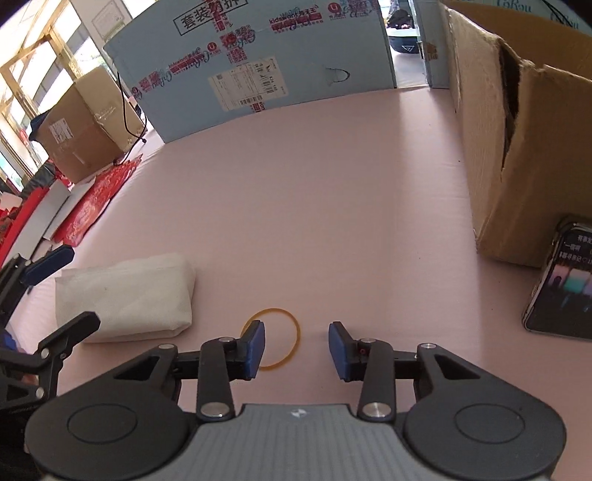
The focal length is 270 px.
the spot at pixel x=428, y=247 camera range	180 millimeters
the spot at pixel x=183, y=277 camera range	216 millimeters
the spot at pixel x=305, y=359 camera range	166 millimeters
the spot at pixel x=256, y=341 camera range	110 millimeters
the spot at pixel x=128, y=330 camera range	193 millimeters
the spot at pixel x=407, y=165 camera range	234 millimeters
